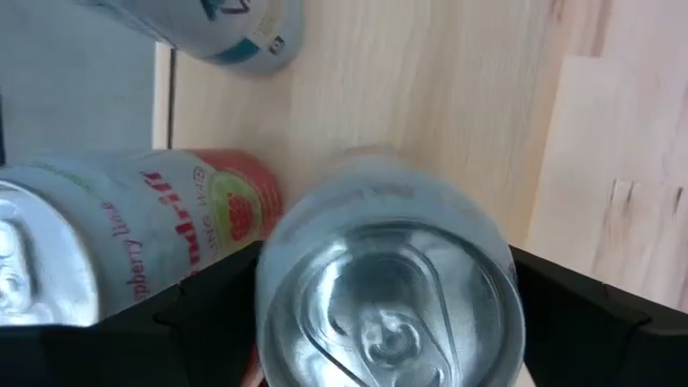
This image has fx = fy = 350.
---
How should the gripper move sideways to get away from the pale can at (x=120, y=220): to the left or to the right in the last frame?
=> right
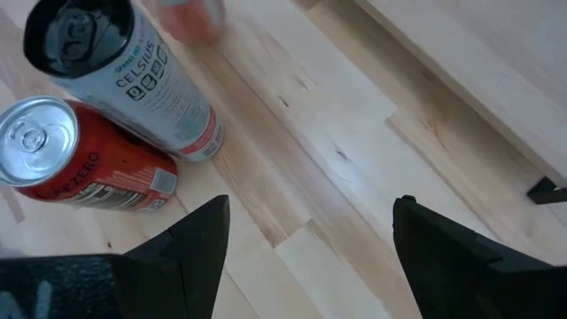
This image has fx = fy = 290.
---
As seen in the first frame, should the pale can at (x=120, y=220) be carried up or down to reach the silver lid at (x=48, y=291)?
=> down
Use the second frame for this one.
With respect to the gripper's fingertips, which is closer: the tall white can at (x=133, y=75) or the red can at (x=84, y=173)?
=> tall white can
